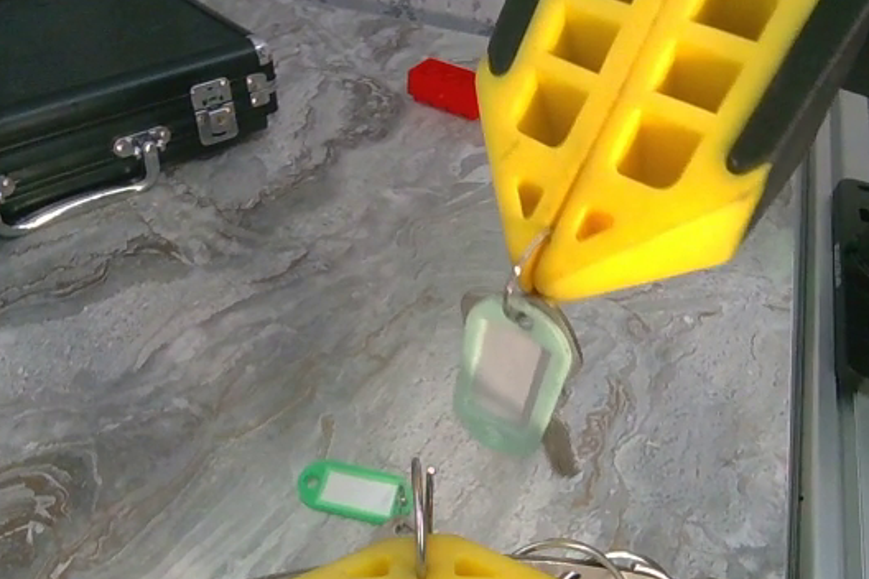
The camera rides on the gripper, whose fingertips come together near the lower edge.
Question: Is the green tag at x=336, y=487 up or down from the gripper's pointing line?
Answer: down

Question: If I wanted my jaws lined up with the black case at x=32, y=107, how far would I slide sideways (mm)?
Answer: 216 mm left

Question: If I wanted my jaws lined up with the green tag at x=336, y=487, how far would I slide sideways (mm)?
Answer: 33 mm left

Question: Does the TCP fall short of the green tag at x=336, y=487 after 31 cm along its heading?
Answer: no

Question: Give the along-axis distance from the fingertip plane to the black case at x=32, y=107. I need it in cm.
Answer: 30.6 cm

